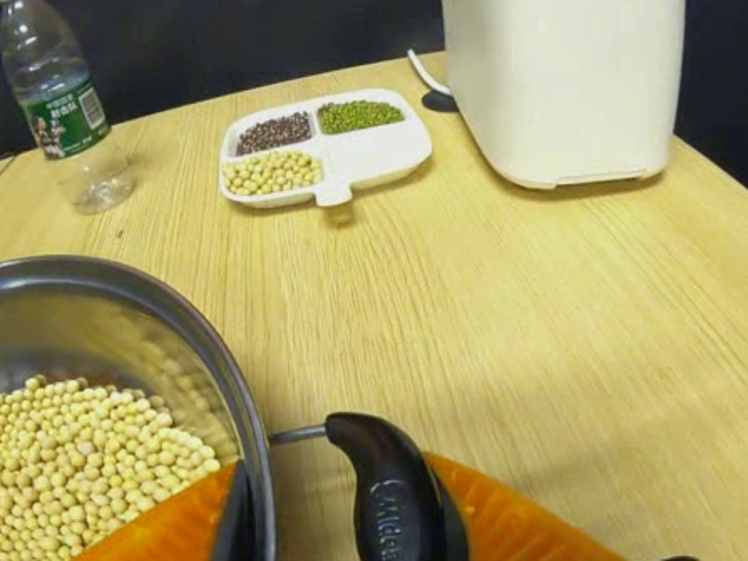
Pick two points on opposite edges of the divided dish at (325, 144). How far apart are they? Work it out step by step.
Actual size ≈ 16.1 cm
Opposite edges: (220, 175), (425, 128)
Size in the image = √((425 - 220)² + (175 - 128)²) = 210 px
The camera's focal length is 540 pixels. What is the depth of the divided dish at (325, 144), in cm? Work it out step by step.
Distance from the camera = focal length · actual size / size in the image = 540 · 16.1 / 210 = 41.4 cm
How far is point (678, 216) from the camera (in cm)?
29.3
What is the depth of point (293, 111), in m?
0.478
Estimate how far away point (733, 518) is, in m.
0.136
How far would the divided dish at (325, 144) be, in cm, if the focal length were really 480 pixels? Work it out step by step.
Distance from the camera = focal length · actual size / size in the image = 480 · 16.1 / 210 = 36.8 cm
